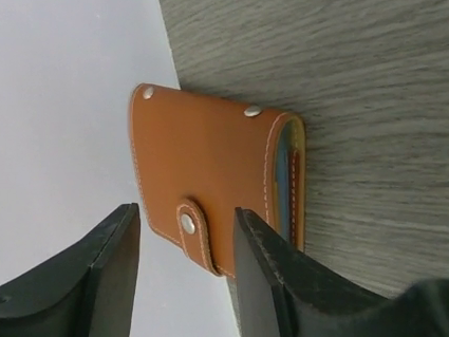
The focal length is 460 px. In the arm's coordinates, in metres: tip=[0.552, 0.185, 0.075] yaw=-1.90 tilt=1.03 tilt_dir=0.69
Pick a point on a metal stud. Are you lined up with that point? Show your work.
Metal stud: at (188, 224)
Spot straight below the gripper: (261, 185)
Error right in the image ≈ -0.041 m
Error up in the image ≈ -0.036 m
Image right, in the arm's axes = (cos(yaw), sin(yaw)) = (cos(-1.90), sin(-1.90)) = (-0.323, -0.946)
Image up, in the arm's axes = (-sin(yaw), cos(yaw)) = (0.946, -0.323)
Move = error right · image right + error up · image up = -0.041 · (-0.323, -0.946) + (-0.036) · (0.946, -0.323) = (-0.021, 0.050) m
Target = tip + move = (0.552, 0.185) + (-0.021, 0.050) = (0.531, 0.235) m
Length of the move = √((-0.021)² + 0.050²) = 0.054 m
Lined up (within 0.02 m)? 0.054 ≥ 0.02, so no
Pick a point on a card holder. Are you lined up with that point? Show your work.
Card holder: at (217, 147)
Spot straight below the gripper: (261, 185)
Error right in the image ≈ -0.028 m
Error up in the image ≈ 0.006 m
Image right, in the arm's axes = (cos(yaw), sin(yaw)) = (cos(-1.90), sin(-1.90)) = (-0.323, -0.946)
Image up, in the arm's axes = (-sin(yaw), cos(yaw)) = (0.946, -0.323)
Move = error right · image right + error up · image up = -0.028 · (-0.323, -0.946) + 0.006 · (0.946, -0.323) = (0.015, 0.025) m
Target = tip + move = (0.552, 0.185) + (0.015, 0.025) = (0.567, 0.210) m
Length of the move = √(0.015² + 0.025²) = 0.029 m
Lined up (within 0.02 m)? 0.029 ≥ 0.02, so no
